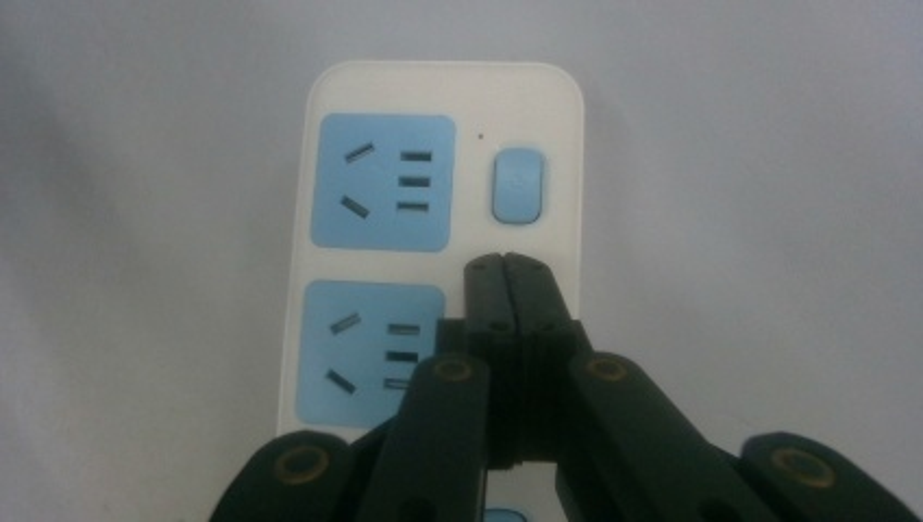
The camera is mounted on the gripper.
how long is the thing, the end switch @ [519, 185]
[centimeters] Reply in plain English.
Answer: The overall length of the end switch @ [519, 185] works out to 1.8cm.
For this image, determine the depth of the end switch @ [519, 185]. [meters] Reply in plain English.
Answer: Relative to the camera, the end switch @ [519, 185] sits at a depth of 0.111m.
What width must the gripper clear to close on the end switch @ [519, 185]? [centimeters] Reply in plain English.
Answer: Edge to edge, the end switch @ [519, 185] spans 1.2cm.
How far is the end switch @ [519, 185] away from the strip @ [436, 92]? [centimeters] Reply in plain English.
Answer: A straight line from the end switch @ [519, 185] to the strip @ [436, 92] would be 3.2cm long.
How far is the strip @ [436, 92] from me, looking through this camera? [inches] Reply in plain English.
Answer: Looking through the camera, the strip @ [436, 92] is about 4.6in away.
